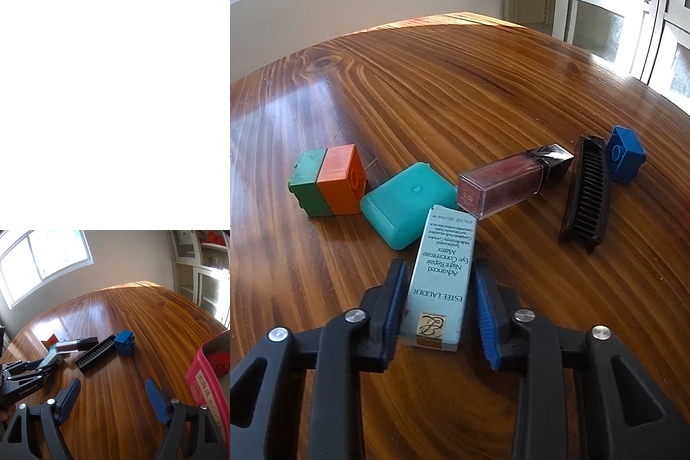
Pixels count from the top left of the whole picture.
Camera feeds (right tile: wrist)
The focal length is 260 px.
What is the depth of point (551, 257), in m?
0.132
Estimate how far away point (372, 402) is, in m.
0.088
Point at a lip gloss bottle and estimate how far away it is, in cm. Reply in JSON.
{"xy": [509, 179], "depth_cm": 12.4}
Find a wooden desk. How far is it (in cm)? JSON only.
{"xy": [483, 86], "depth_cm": 26.1}
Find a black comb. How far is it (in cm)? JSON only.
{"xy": [587, 196], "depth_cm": 13.9}
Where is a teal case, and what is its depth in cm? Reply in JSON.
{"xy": [407, 204], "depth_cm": 13.9}
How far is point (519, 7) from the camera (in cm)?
114.7
